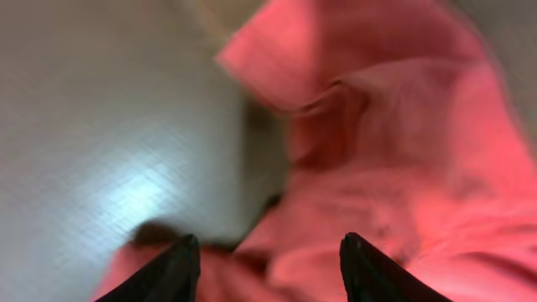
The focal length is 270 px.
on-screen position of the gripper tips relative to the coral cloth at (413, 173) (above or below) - below
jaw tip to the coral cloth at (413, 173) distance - 0.084 m
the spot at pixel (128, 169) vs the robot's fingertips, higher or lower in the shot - higher
